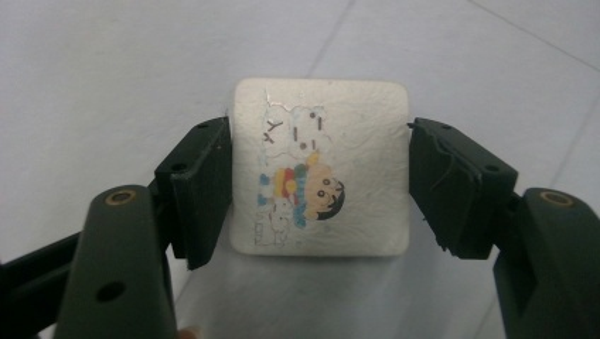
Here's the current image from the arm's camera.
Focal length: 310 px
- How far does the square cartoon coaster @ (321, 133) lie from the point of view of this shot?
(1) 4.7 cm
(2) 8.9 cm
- 2
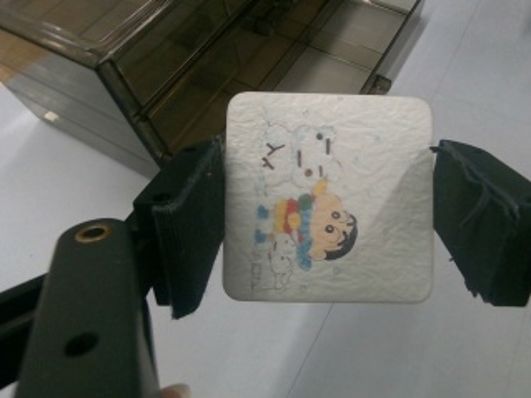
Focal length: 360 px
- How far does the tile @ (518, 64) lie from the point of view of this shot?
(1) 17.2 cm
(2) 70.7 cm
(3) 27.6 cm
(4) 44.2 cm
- 3
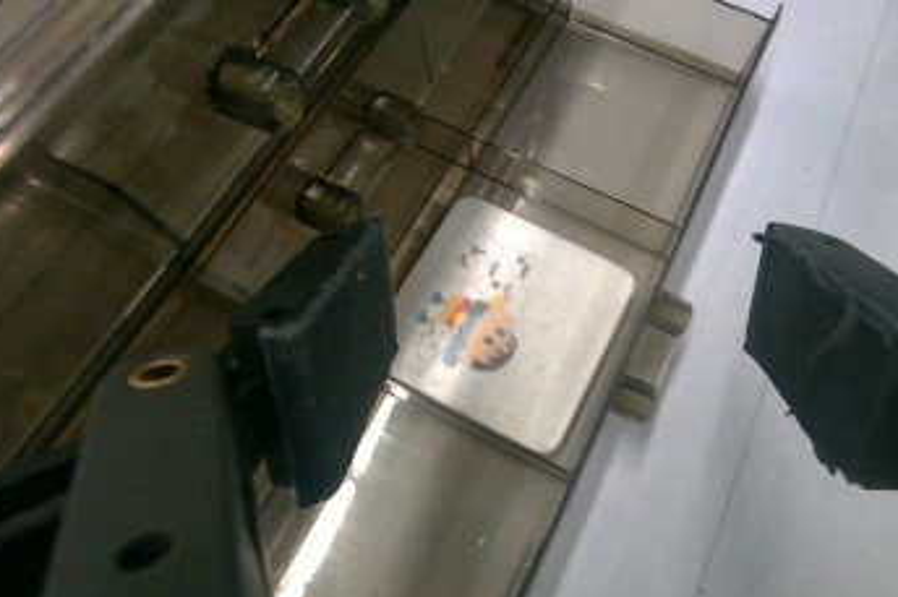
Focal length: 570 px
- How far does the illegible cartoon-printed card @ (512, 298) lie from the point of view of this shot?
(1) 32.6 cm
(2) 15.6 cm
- 2
